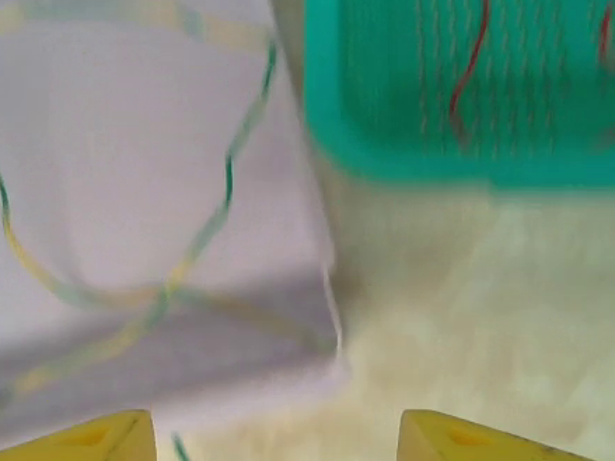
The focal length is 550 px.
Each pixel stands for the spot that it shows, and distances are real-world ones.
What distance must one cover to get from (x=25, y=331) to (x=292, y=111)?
7.67 inches

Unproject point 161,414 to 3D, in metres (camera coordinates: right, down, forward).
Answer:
(-0.076, 0.095, 0.281)

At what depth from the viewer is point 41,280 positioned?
0.31 meters

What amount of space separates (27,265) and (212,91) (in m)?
0.15

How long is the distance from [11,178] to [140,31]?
0.397 feet

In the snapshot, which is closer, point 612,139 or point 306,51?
point 306,51

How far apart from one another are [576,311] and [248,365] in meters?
0.16

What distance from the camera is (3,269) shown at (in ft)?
1.02

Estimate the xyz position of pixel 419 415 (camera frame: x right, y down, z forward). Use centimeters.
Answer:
(1.7, 2.9, 8.8)

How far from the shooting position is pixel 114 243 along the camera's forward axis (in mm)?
307

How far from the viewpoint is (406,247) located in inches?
11.32

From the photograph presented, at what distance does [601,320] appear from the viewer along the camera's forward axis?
268 mm

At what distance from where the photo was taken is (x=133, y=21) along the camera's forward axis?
341 millimetres

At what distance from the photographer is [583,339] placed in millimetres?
267

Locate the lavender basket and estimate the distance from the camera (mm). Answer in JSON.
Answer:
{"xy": [105, 370], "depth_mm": 289}

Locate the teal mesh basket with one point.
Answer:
(384,152)

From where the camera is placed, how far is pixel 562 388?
0.26m

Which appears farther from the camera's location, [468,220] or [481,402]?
[468,220]

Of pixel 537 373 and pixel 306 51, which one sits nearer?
pixel 306 51
